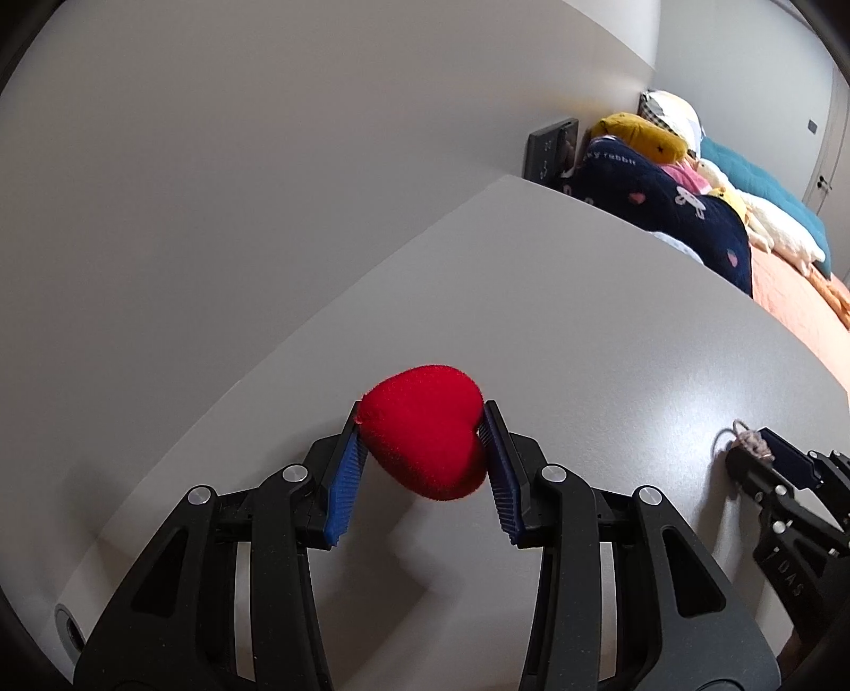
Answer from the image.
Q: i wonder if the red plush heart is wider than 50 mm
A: No.
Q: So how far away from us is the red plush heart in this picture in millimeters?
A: Roughly 94 mm.
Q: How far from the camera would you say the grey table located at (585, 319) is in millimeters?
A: I'd estimate 182 mm.
